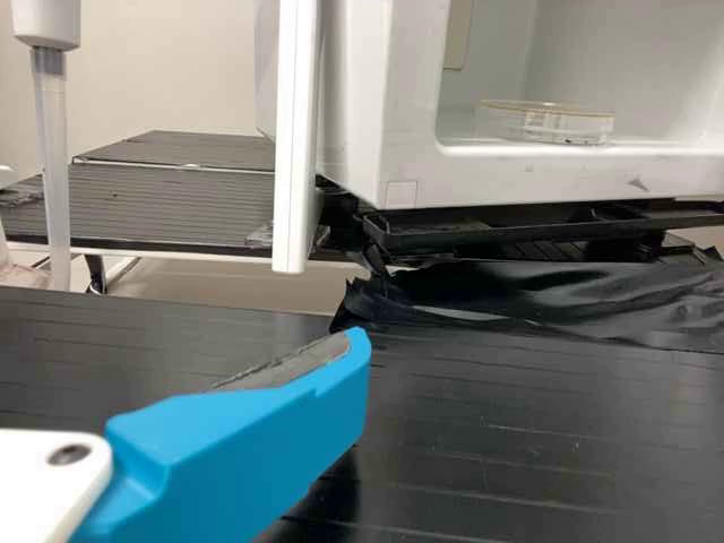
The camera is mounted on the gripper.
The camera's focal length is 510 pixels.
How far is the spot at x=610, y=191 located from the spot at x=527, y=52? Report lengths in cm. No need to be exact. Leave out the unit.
27
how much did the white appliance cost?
can't tell from the photo
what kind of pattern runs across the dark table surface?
thin parallel lines or grooves
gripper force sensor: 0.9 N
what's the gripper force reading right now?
0.9 N
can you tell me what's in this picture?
a blue gripper finger reaches over a dark table toward an open white box-like appliance with a clear round dish inside.
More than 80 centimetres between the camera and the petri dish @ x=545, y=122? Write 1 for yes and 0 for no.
0
